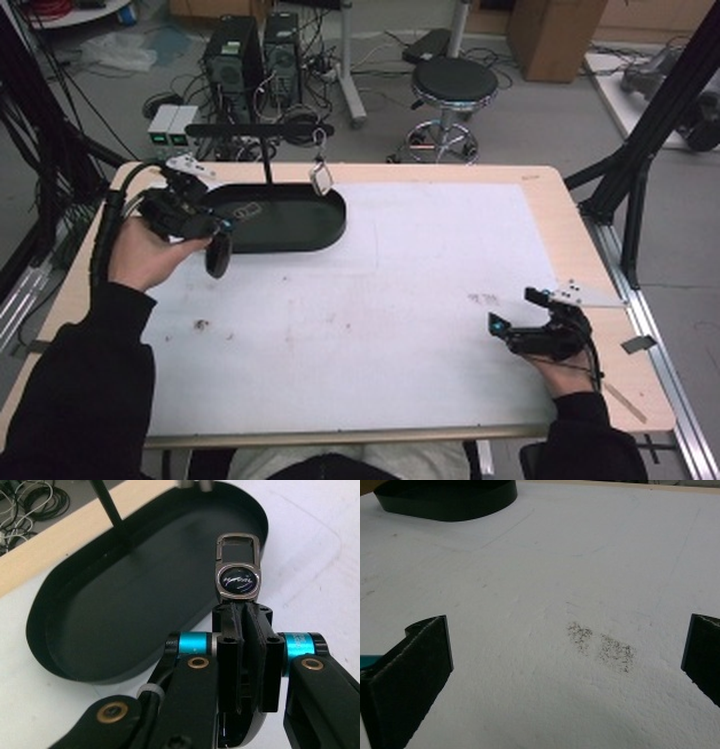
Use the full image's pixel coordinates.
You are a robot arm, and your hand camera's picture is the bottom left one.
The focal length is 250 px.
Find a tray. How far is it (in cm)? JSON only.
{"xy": [116, 606], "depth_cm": 28.9}
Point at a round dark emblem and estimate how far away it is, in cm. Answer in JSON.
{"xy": [236, 580], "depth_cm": 13.1}
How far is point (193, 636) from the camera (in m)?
0.090
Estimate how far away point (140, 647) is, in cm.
27.0
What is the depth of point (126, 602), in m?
0.291
